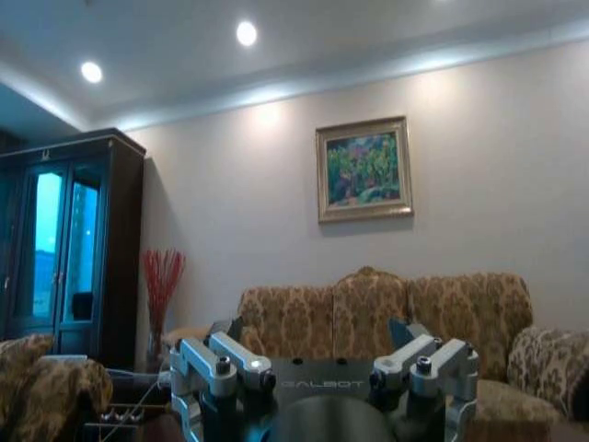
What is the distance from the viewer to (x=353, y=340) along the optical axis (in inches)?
81.14

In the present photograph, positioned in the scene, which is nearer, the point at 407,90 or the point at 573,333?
the point at 573,333

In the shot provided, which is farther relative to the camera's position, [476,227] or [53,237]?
[53,237]

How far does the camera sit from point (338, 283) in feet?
7.48

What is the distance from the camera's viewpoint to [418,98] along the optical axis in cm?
254.2

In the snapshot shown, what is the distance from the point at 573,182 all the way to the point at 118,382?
11.037 ft

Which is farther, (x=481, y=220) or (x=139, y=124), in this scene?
(x=139, y=124)

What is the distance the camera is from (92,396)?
1.32 metres

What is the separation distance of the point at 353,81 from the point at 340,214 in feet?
3.04

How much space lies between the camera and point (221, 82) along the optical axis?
293.3cm

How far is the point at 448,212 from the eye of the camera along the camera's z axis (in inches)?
92.75

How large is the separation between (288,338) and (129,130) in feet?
8.03

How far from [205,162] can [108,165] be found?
841 millimetres

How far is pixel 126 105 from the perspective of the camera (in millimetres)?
3164

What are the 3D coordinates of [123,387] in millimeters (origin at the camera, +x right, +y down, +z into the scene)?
(-1084, 755, 1860)

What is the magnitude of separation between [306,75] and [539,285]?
88.31 inches

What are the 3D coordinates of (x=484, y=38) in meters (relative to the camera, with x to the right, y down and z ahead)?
(1.546, -1.162, 2.457)

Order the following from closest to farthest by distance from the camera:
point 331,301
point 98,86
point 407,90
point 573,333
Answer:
point 573,333 → point 331,301 → point 407,90 → point 98,86

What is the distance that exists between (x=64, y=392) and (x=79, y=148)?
2.11 metres

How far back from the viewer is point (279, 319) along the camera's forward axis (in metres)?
2.22

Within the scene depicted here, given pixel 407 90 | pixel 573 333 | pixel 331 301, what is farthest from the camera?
pixel 407 90

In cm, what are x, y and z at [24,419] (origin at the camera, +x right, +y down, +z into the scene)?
(-109.8, 58.3, 120.3)

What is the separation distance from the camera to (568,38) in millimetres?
2349
